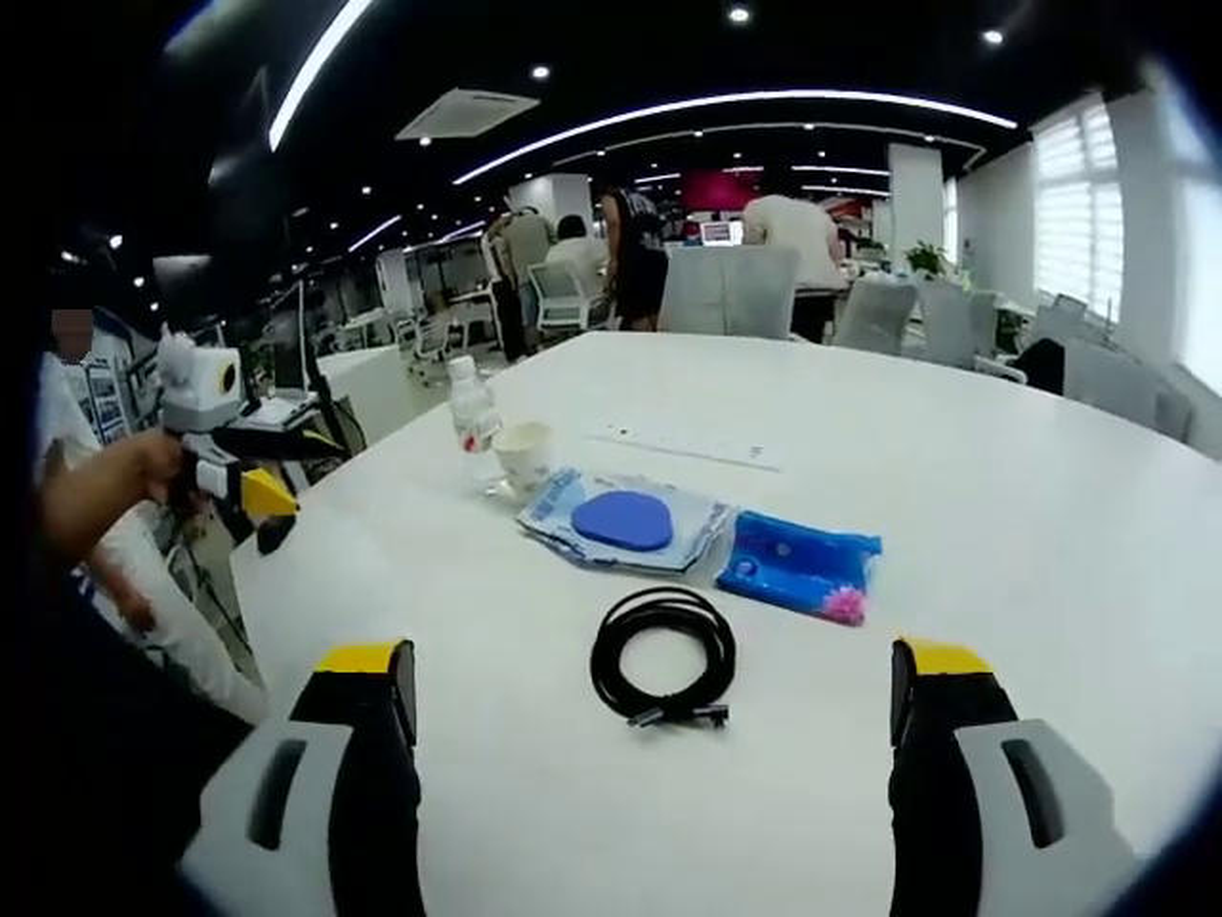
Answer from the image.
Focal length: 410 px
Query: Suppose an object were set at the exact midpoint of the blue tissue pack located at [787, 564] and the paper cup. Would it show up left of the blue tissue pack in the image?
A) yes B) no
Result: A
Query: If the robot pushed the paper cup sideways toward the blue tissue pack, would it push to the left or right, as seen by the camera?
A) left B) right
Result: B
